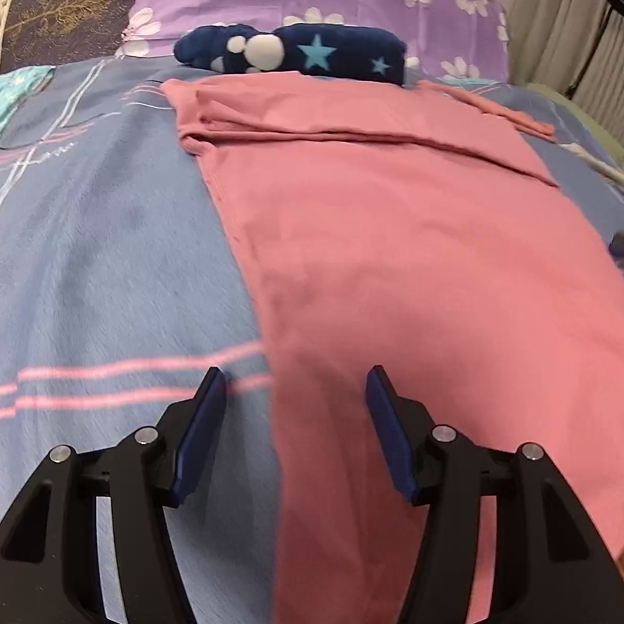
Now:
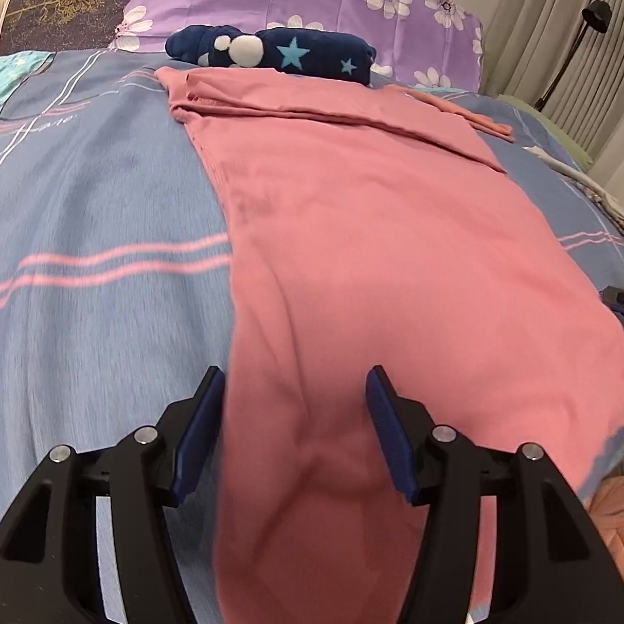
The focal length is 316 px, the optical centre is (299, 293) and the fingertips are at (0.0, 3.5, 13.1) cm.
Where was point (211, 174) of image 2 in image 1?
[232, 238]
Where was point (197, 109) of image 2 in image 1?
[211, 138]
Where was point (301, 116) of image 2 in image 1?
[337, 138]
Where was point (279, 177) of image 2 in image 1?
[314, 230]
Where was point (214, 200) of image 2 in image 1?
[237, 278]
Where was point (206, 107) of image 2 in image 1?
[221, 133]
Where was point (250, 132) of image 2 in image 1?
[276, 165]
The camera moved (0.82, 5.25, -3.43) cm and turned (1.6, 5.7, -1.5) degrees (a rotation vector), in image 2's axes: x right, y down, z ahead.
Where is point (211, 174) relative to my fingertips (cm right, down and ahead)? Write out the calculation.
In image 1: (232, 238)
Lens distortion: too large to triangulate
Depth ~ 19.1 cm
Right of the camera ~ -5.8 cm
Down from the camera ~ -7.8 cm
Offset = (right, down, depth) - fingertips = (-5.8, -7.8, 19.1) - (0.0, 3.5, 13.1) = (-5.8, -11.3, 6.0) cm
Between the fingers? no
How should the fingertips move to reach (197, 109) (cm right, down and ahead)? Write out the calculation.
In image 1: (211, 138)
Lens distortion: too large to triangulate
Depth ~ 24.5 cm
Right of the camera ~ -9.4 cm
Down from the camera ~ -16.9 cm
Offset = (right, down, depth) - fingertips = (-9.4, -16.9, 24.5) - (0.0, 3.5, 13.1) = (-9.4, -20.4, 11.4) cm
Between the fingers? no
